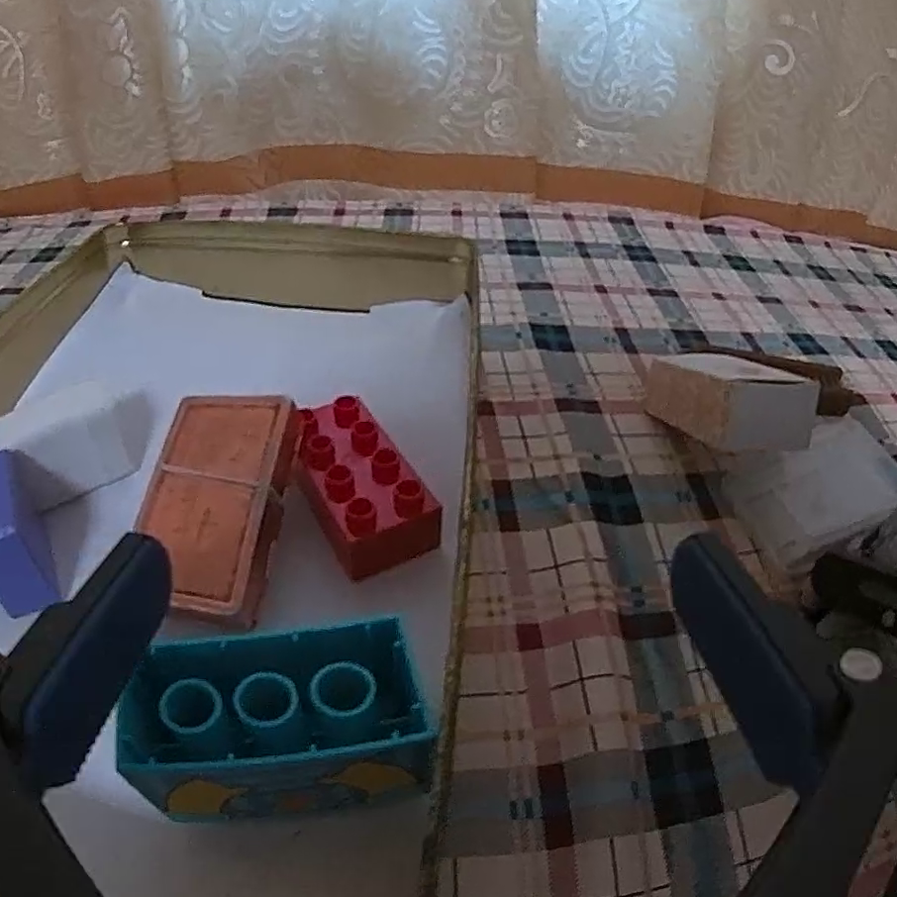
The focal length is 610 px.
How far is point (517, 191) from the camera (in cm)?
45.7
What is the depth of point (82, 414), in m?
0.183
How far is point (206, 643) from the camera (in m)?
0.110
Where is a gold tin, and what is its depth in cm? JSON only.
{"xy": [278, 234], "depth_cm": 29.1}
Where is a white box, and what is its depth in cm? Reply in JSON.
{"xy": [75, 437], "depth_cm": 18.3}
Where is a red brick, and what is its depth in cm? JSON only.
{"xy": [372, 496], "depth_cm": 18.3}
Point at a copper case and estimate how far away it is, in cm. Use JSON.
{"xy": [224, 506], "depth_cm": 16.5}
